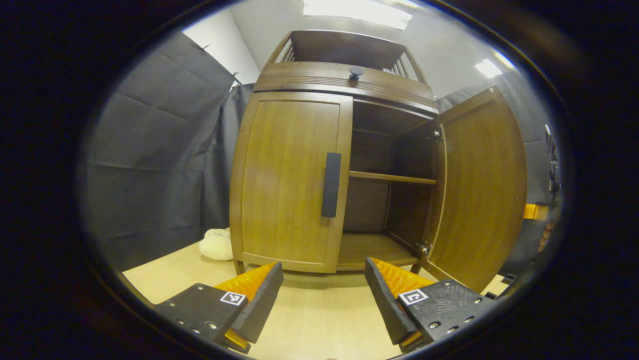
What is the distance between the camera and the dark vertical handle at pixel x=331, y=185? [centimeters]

35.0

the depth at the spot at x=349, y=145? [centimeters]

36.5

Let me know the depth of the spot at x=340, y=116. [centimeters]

36.3

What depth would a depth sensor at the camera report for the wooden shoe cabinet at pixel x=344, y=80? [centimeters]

36.8

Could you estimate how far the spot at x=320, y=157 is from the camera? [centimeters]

36.3

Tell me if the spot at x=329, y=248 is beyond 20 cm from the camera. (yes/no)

Yes

